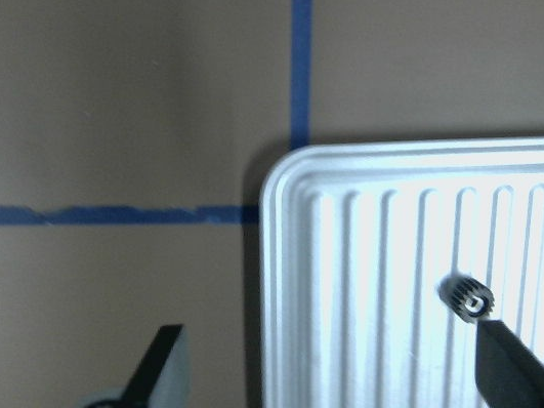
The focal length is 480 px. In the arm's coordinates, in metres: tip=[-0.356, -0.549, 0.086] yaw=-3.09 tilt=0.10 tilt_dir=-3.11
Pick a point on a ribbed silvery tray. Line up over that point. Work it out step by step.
Ribbed silvery tray: at (367, 223)
Spot straight below the gripper: (299, 255)
Offset right in the image ≈ 0.036 m
Offset up in the image ≈ 0.014 m
Image right, in the arm's axes = (cos(yaw), sin(yaw)) = (cos(-3.09), sin(-3.09)) = (-0.999, -0.052)
Image up, in the arm's axes = (-sin(yaw), cos(yaw)) = (0.052, -0.999)
Move = offset right · image right + offset up · image up = 0.036 · (-0.999, -0.052) + 0.014 · (0.052, -0.999) = (-0.035, -0.016) m
Goal = tip + move = (-0.356, -0.549) + (-0.035, -0.016) = (-0.391, -0.565) m
Distance to move = √((-0.035)² + (-0.016)²) = 0.038 m
Lined up already (within 0.02 m)? 0.038 ≥ 0.02, so no
